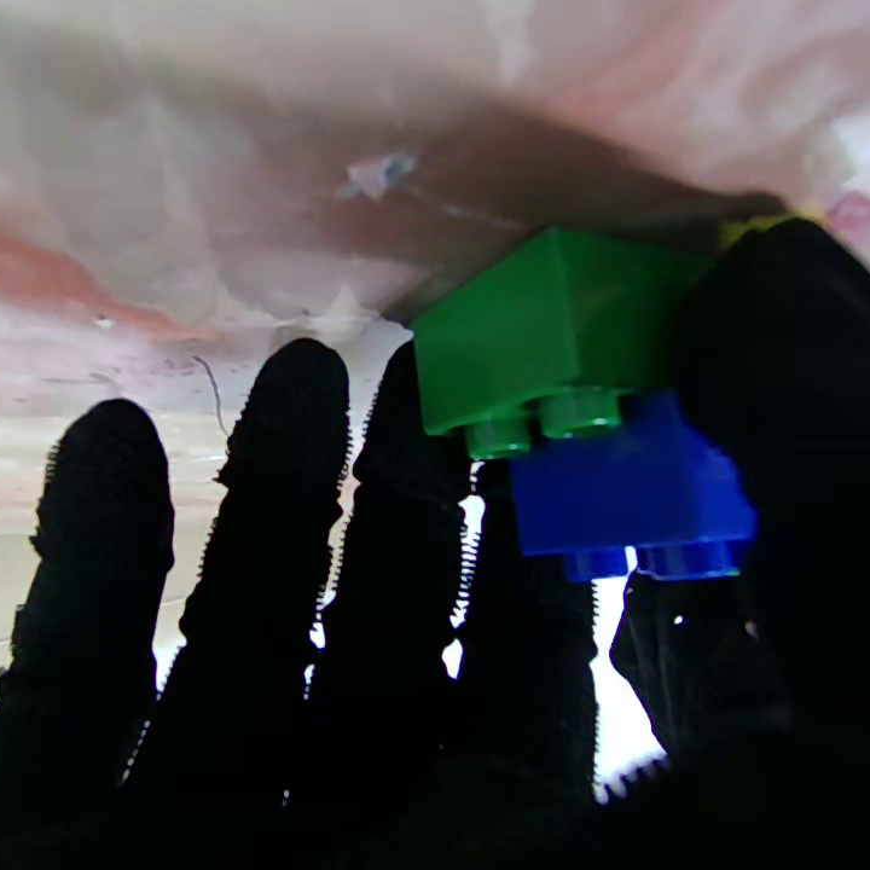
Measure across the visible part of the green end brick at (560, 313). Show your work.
Real size ≈ 2.4 cm
Opposite edges: (540, 234), (592, 434)
Size in pixels = √((592 − 540)² + (434 − 234)²) = 207 px
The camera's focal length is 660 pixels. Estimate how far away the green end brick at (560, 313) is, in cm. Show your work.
Depth = focal length × real size / size in pixels = 660 × 2.4 / 207 = 7.7 cm
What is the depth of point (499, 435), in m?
0.09
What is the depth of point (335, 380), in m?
0.10
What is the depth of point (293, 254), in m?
0.08
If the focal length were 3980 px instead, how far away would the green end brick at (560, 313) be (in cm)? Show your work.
Depth = focal length × real size / size in pixels = 3980 × 2.4 / 207 = 46.1 cm
